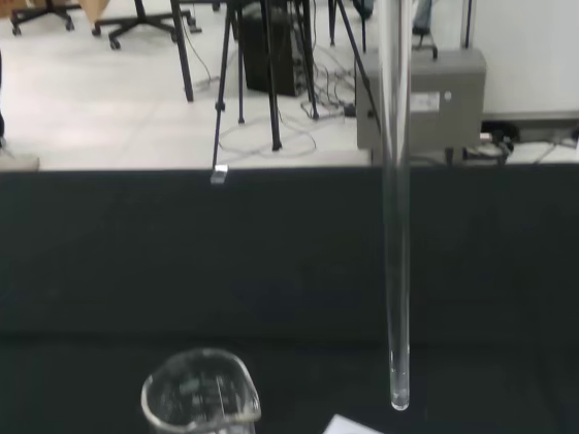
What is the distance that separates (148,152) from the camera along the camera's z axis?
102.30 inches

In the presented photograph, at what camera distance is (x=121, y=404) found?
523 mm

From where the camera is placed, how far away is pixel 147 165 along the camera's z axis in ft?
8.194

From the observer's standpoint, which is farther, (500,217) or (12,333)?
(500,217)

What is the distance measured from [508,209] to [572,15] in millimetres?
1856

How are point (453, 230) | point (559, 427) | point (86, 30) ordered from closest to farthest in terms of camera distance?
point (559, 427)
point (453, 230)
point (86, 30)

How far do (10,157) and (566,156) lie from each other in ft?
7.231

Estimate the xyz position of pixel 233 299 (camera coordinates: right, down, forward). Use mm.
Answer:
(-55, 82, 629)

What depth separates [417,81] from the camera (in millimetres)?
2236

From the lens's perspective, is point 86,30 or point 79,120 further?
point 86,30

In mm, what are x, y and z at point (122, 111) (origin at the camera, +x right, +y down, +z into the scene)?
(-792, -501, 3007)

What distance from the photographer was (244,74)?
312.8 cm

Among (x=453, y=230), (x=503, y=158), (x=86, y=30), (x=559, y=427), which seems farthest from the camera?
(x=86, y=30)

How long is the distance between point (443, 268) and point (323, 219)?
0.528ft

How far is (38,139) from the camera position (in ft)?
9.140

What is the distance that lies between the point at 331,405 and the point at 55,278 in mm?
343

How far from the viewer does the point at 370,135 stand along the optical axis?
91.95 inches

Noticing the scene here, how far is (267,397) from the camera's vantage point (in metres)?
0.518

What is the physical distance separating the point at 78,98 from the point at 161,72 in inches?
19.15

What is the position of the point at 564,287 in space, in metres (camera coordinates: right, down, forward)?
(0.266, 0.068, 0.613)

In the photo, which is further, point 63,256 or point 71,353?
point 63,256

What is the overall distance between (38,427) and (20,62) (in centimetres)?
371.3

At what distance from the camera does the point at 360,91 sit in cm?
226.1
